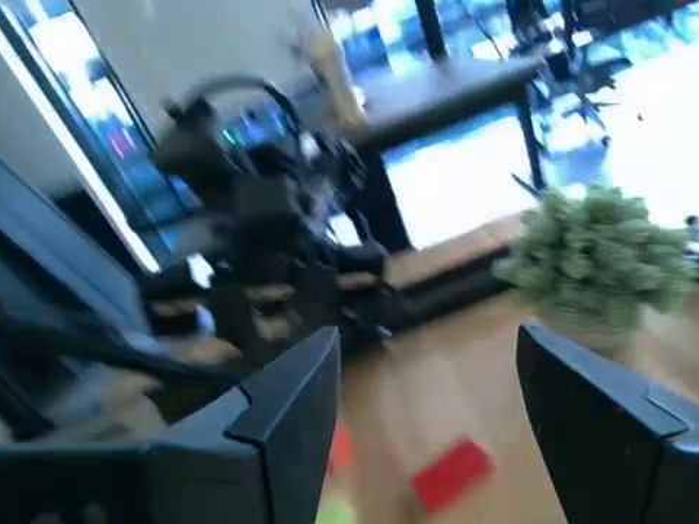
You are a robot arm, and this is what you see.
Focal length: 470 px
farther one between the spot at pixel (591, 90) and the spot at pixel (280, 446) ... The spot at pixel (591, 90)
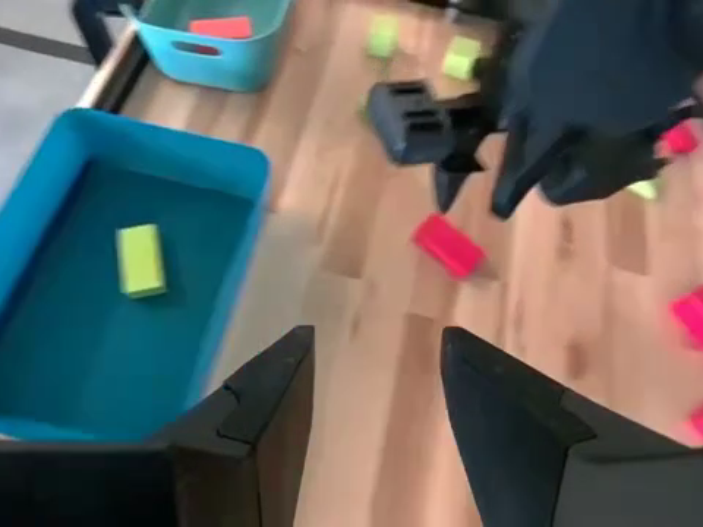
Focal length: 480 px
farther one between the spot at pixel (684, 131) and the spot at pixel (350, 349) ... The spot at pixel (684, 131)
